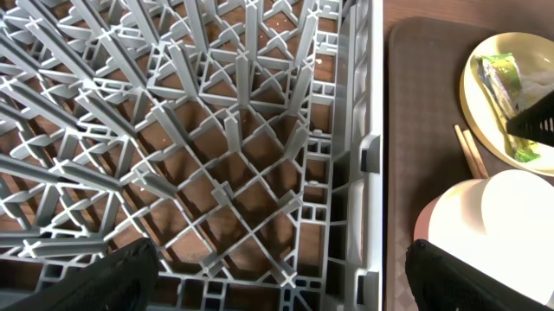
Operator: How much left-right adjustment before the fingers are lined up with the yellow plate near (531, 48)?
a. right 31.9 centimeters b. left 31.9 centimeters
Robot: a.
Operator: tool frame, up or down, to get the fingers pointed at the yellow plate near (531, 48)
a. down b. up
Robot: b.
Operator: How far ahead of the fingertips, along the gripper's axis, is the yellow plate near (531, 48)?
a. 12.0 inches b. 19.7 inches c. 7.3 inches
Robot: a.
